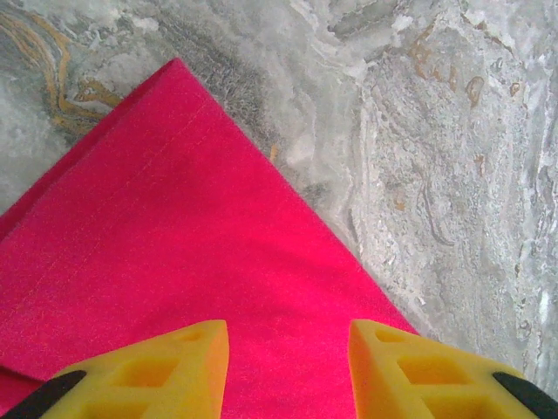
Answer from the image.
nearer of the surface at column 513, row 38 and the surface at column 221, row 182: surface at column 221, row 182
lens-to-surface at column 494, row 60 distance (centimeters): 18.4
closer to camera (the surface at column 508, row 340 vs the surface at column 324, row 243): surface at column 324, row 243
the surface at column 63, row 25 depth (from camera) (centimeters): 10.2
